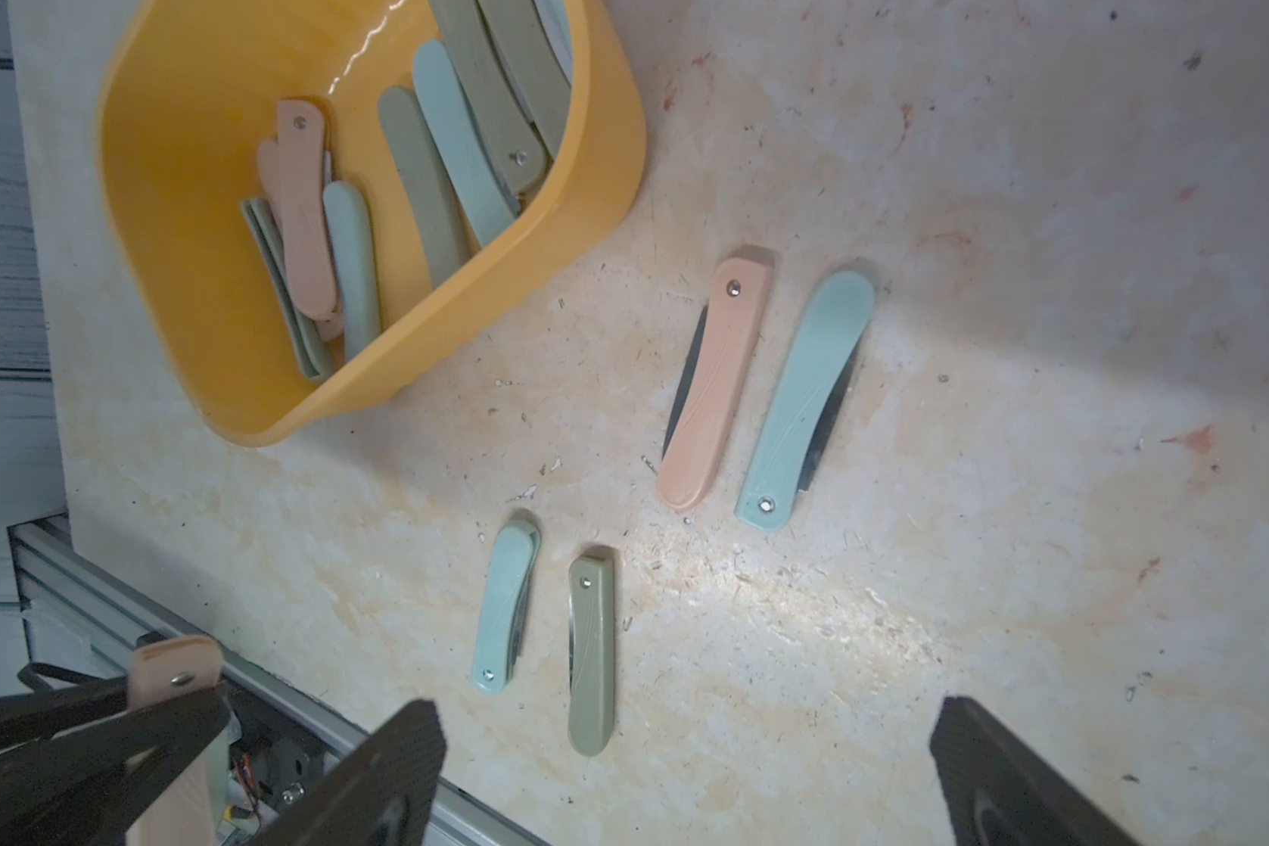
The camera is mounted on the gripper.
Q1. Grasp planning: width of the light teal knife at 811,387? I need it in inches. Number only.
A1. 1.0

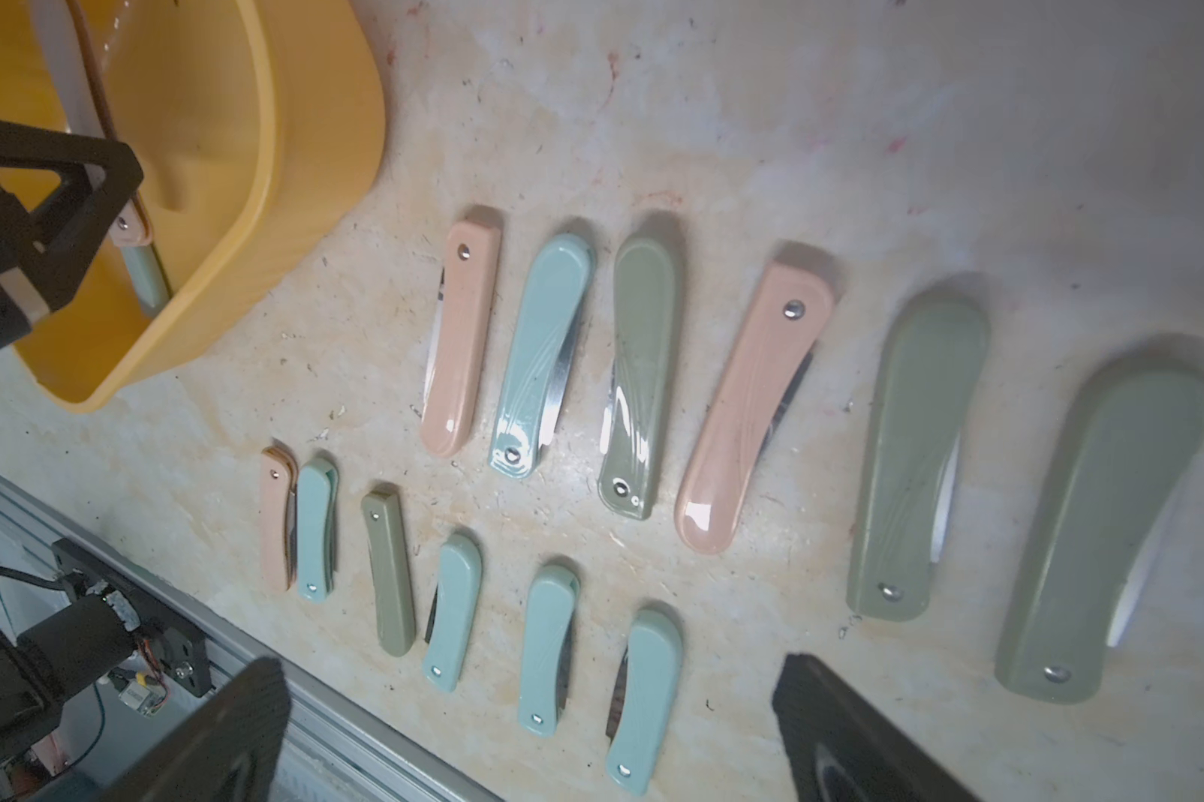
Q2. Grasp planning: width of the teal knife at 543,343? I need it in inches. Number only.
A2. 1.0

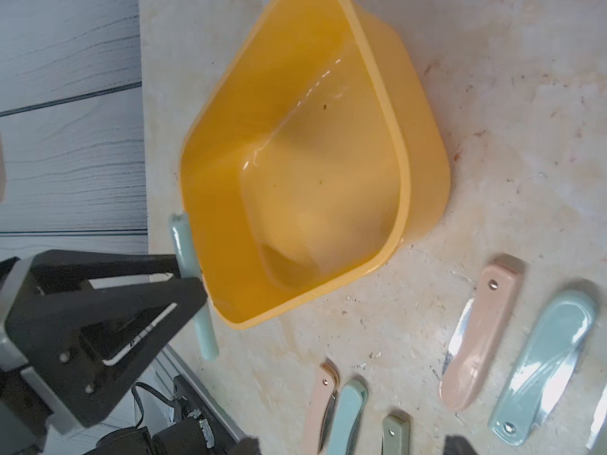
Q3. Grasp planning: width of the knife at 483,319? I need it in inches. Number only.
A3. 1.0

